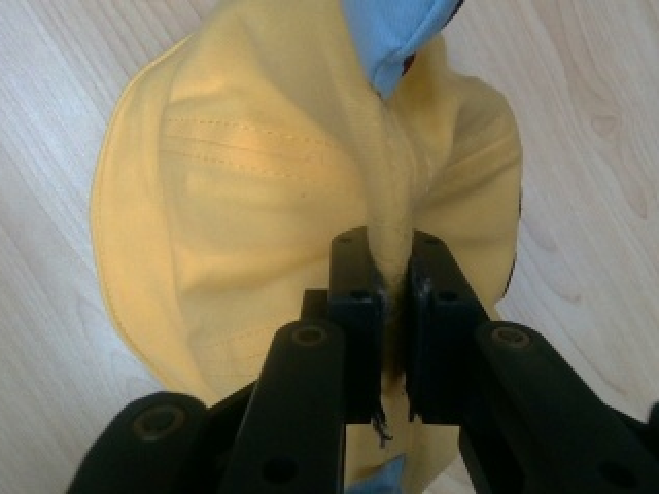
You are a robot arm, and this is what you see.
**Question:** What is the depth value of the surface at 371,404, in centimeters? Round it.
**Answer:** I'd estimate 8 centimeters.

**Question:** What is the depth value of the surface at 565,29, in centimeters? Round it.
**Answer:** I'd estimate 24 centimeters.

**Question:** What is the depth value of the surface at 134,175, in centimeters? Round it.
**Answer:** I'd estimate 19 centimeters.

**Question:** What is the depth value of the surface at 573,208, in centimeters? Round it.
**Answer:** I'd estimate 25 centimeters.

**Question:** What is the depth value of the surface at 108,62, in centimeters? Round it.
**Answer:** I'd estimate 21 centimeters.

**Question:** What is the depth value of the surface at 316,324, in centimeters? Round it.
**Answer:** I'd estimate 8 centimeters.

